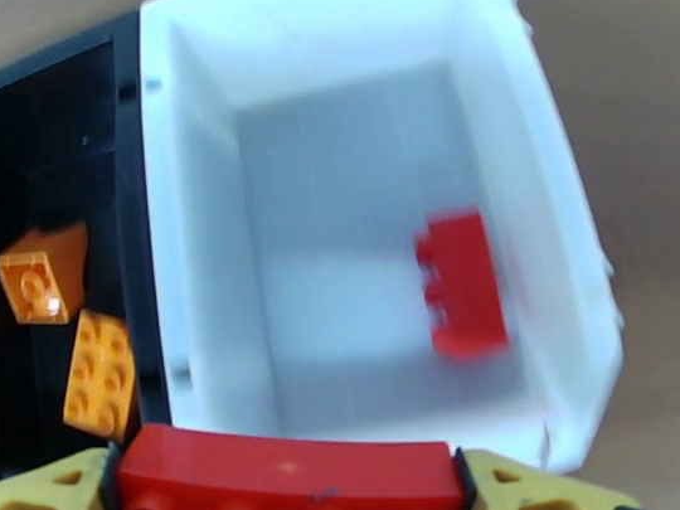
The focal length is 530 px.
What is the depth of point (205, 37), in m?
0.179
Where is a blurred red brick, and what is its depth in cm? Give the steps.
Location: (462, 285)
Edges: (447, 214), (473, 358)
Size in the image = √((473 − 447)² + (358 − 214)²) = 146 px
Real size ≈ 4.9 cm
Depth = focal length × real size ÷ size in the image = 530 × 4.9 ÷ 146 = 17.8 cm
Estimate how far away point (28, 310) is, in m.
0.215
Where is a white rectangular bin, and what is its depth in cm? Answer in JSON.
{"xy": [192, 210], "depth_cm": 15.3}
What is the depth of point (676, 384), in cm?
16.8
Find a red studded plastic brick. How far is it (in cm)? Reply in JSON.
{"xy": [291, 486], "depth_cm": 7.7}
